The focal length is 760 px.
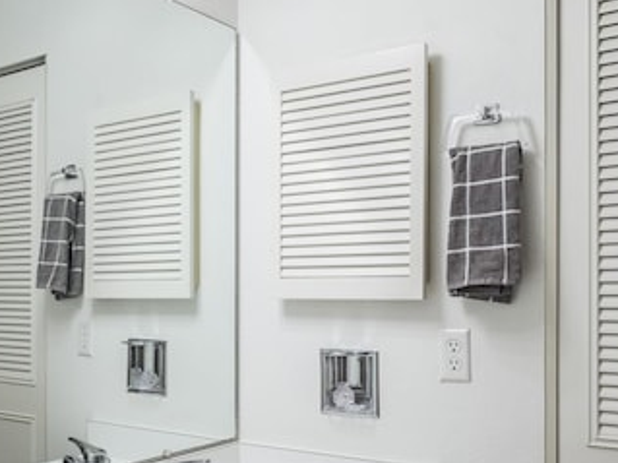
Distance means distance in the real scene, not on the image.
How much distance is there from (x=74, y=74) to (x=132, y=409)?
784 mm

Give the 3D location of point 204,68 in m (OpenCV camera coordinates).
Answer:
(-0.28, -0.43, 2.04)

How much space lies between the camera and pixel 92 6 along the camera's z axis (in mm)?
1707

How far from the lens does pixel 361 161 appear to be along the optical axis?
1.84 metres

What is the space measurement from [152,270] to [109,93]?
17.3 inches

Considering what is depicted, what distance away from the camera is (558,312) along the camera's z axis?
1637mm

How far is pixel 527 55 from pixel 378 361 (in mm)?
757

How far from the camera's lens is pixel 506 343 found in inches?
65.7

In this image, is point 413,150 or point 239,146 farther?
point 239,146

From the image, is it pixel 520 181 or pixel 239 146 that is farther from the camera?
pixel 239 146

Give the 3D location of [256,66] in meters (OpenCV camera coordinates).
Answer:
(-0.14, -0.44, 2.09)

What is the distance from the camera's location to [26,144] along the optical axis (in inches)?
61.1

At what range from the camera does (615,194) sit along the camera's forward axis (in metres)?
1.60

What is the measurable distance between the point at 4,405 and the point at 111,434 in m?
0.31

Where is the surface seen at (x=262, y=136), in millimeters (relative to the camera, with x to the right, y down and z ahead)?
(-127, -251, 2047)

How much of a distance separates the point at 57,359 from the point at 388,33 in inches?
42.4

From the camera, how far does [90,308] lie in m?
1.69

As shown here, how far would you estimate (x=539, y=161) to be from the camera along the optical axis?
1.67 metres

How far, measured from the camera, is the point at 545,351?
163cm

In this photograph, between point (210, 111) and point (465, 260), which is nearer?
point (465, 260)

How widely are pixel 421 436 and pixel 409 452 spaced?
0.05 metres
